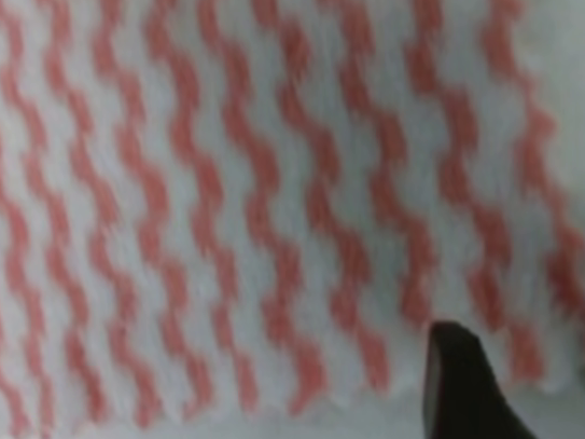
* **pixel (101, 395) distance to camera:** 15.5 cm.
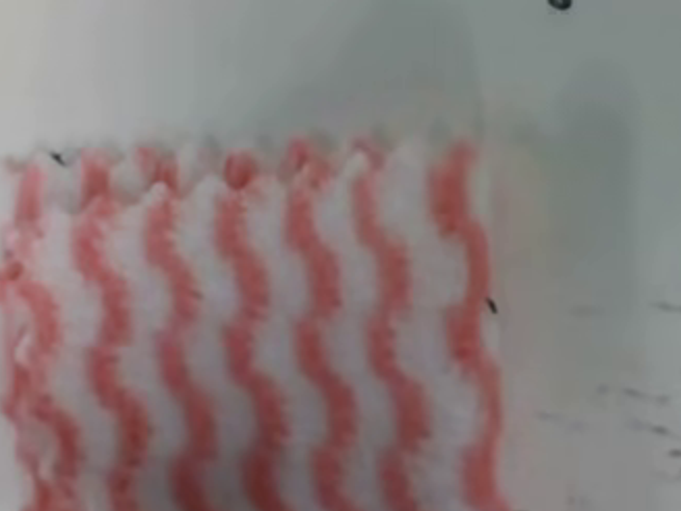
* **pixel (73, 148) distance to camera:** 23.4 cm.
